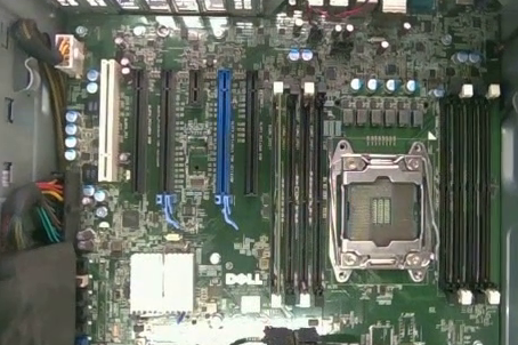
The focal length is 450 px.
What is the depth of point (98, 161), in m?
0.329
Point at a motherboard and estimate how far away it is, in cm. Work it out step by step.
Position in the image: (290, 170)
Endpoints: (83, 197), (498, 197)
Size in the image = 498 - 83 = 415 px
Actual size ≈ 30.7 cm
Depth = focal length · actual size / size in the image = 450 · 30.7 / 415 = 33.3 cm
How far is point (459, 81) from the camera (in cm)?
34.0
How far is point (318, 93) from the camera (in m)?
0.319
